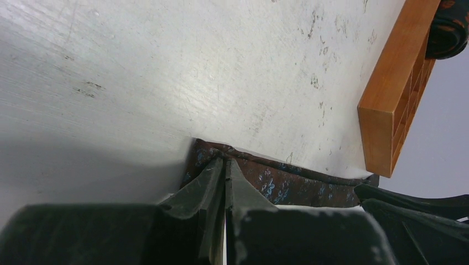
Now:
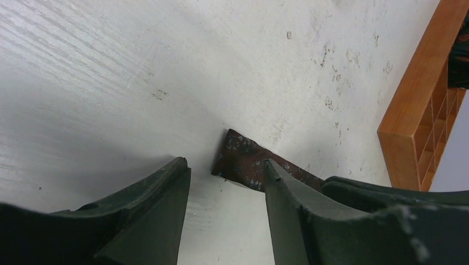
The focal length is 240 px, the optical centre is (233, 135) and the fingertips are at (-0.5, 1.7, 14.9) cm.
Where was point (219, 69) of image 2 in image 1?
[182, 45]
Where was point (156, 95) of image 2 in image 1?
[83, 91]
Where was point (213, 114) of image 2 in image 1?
[176, 109]
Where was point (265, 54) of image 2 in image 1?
[244, 23]
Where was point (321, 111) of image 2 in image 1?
[306, 91]
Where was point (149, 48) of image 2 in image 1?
[60, 15]
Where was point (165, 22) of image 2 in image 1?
out of view
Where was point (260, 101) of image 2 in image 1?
[237, 85]
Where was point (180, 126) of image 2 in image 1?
[127, 131]
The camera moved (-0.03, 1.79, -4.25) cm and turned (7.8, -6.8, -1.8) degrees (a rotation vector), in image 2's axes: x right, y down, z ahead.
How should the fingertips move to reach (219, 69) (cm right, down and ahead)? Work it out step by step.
Same point in image 1: (182, 45)
Lens distortion: small
Corrected for the turn = (182, 45) rotated by (-7.8, 6.8, 1.8) degrees = (215, 81)
Parallax in y = 81 - 69 = 12 px
Pixels from centre = 81 - 135 = -54 px
Depth = (focal length * move down - pixels from centre * move ahead) / parallax = (240 * 1.79 - (-54) * (-4.25)) / 12 = (429.6 - 229.5) / 12 = 200.1 / 12 = 16.7 cm
Right of the camera = (x - centre x) * depth / focal length = (219 - 233) * 16.7 / 240 = -1.0 cm
Down from the camera = (y - centre y) * depth / focal length = (69 - 135) * 16.7 / 240 = -4.6 cm
Offset = (right, down, depth) - fingertips = (-1.0, -4.6, 16.7) - (-0.5, 1.7, 14.9) = (-0.5, -6.3, 1.8) cm
Would the fingertips close on that exact spot? no
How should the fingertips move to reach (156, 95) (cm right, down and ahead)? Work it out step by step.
Same point in image 1: (83, 91)
Lens distortion: small
Corrected for the turn = (83, 91) rotated by (-7.8, 6.8, 1.8) degrees = (123, 122)
Parallax in x = 123 - 156 = -33 px
Pixels from centre = 123 - 233 = -110 px
Depth = (focal length * move right - pixels from centre * move ahead) / parallax = (240 * (-0.03) - (-110) * (-4.25)) / (-33) = (-7.2 - 467.5) / (-33) = -474.7 / (-33) = 14.4 cm
Right of the camera = (x - centre x) * depth / focal length = (156 - 233) * 14.4 / 240 = -4.6 cm
Down from the camera = (y - centre y) * depth / focal length = (95 - 135) * 14.4 / 240 = -2.4 cm
Offset = (right, down, depth) - fingertips = (-4.6, -2.4, 14.4) - (-0.5, 1.7, 14.9) = (-4.1, -4.1, -0.5) cm
Would the fingertips close on that exact spot? no
